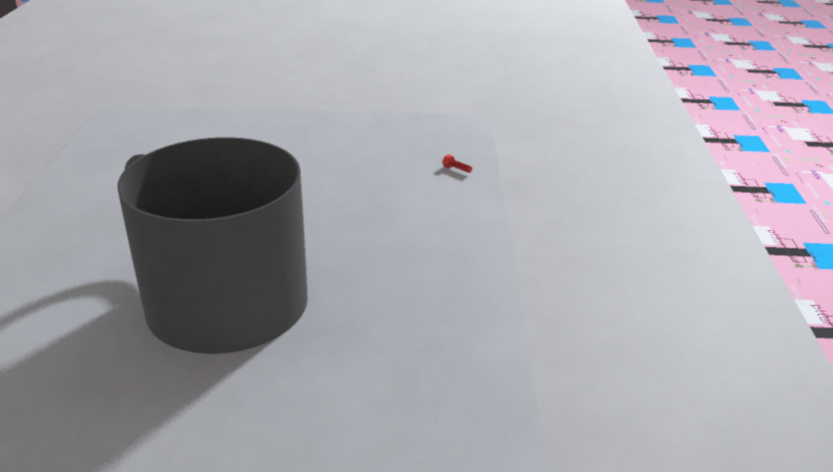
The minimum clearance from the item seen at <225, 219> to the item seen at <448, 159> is 17.6 cm.
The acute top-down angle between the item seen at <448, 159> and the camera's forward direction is 51 degrees.
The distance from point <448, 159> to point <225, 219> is 26.7 cm.
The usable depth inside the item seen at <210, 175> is 8.3 cm.
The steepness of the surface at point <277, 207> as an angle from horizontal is 89 degrees.
